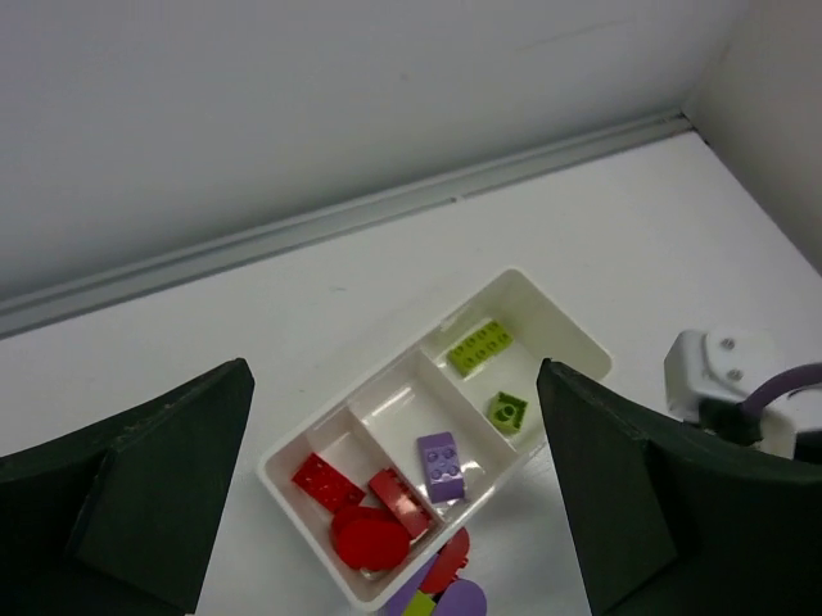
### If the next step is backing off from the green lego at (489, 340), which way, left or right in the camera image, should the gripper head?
Left

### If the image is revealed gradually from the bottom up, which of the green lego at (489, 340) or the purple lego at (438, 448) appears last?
The green lego

